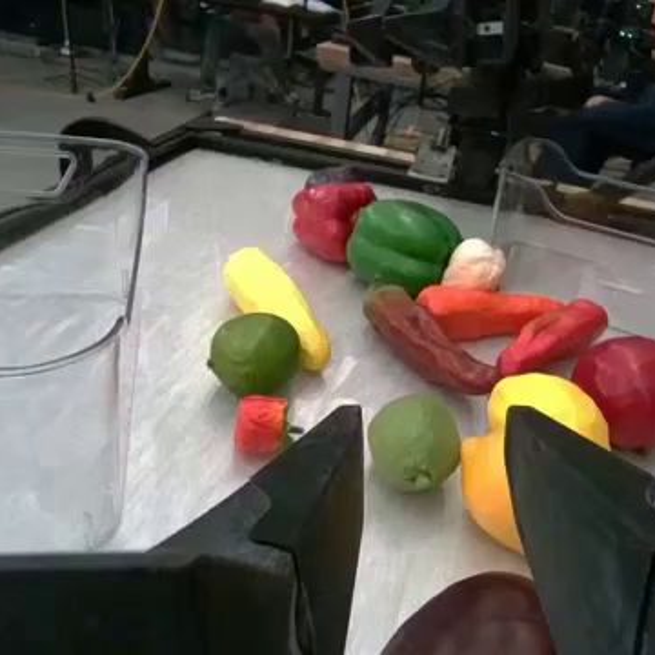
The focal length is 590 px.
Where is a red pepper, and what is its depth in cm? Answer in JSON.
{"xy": [328, 202], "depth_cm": 50.0}
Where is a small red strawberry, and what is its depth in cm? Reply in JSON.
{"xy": [262, 430], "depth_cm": 30.2}
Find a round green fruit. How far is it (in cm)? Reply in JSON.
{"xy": [413, 433], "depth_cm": 29.4}
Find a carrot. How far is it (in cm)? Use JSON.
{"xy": [477, 315], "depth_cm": 43.6}
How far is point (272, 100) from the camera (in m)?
3.595
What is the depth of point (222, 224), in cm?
56.9
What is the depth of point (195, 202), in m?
0.603
